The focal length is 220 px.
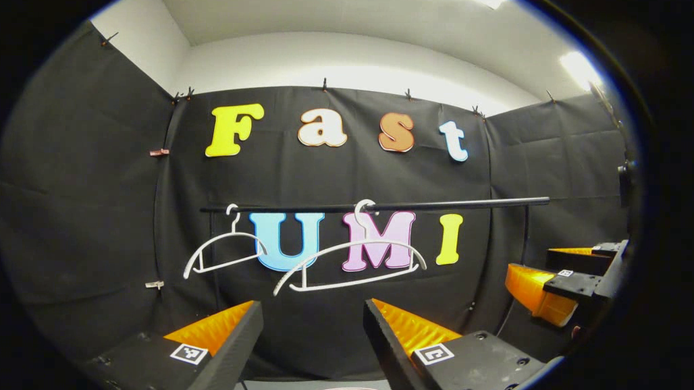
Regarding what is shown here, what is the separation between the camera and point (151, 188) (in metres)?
0.74

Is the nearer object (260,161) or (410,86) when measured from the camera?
(260,161)

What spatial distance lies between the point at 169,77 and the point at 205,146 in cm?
95.0

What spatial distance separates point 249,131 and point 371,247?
0.88 m

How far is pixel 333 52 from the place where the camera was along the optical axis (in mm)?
1233

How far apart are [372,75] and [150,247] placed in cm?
171.0

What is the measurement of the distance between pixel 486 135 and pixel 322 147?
3.629ft

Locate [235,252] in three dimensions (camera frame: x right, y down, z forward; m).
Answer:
(-0.500, 0.295, 0.857)

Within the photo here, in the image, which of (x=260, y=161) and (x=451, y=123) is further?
(x=451, y=123)

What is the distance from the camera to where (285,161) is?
984 mm

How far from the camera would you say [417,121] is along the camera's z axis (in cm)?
112.7

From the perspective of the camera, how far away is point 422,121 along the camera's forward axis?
1130 mm

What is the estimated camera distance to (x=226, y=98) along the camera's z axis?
98.3 centimetres

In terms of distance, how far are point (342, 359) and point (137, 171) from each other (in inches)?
60.16

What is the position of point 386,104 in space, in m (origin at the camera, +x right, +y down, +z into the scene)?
(0.243, -0.588, 1.129)

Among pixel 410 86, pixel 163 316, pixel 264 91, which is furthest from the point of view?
pixel 410 86

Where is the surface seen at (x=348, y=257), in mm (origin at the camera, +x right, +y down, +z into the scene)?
(10, 319, 941)

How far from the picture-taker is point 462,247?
3.495 feet

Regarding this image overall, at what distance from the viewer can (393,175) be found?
1060mm

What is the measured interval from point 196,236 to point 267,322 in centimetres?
59.8

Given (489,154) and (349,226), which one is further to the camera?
(489,154)

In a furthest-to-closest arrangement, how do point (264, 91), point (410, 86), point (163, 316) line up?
1. point (410, 86)
2. point (264, 91)
3. point (163, 316)

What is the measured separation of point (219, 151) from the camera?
0.92 meters
